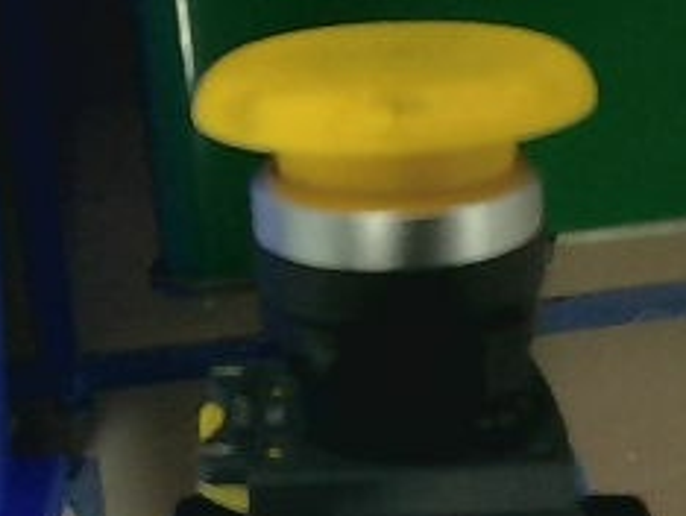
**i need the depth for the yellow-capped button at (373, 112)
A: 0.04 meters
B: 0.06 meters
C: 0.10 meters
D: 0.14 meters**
D

